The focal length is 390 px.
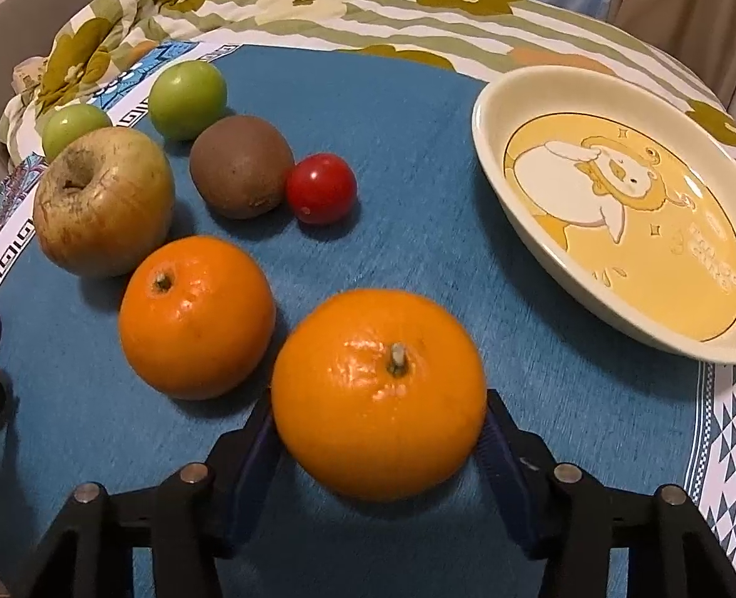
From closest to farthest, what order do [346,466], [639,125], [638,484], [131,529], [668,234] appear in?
[131,529], [346,466], [638,484], [668,234], [639,125]

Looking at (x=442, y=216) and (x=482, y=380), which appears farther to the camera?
(x=442, y=216)

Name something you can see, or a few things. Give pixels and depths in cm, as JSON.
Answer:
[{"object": "kiwi", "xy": [241, 166], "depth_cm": 15.1}, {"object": "big apple", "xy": [102, 201], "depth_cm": 12.1}, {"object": "flowered blanket", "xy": [264, 4], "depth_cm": 77.7}, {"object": "cherry tomato", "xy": [322, 188], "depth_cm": 15.1}]

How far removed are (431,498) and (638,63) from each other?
101.8 centimetres

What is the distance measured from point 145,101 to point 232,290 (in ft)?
0.87

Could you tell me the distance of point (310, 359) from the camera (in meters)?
0.09

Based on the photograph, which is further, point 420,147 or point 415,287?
point 420,147

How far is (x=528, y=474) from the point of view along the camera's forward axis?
7.2cm

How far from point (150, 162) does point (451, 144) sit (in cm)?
15.3

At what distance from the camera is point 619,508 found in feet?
0.20

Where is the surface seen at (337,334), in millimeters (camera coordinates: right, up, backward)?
(-7, -8, -90)

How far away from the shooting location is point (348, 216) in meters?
0.17

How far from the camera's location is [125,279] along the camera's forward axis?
0.536ft

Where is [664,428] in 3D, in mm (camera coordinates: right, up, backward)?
(120, -52, -114)

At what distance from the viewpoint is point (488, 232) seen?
0.538ft

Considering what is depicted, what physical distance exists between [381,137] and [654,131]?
18.8 cm

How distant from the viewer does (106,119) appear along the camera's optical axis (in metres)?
0.20

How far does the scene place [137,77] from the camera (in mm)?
285
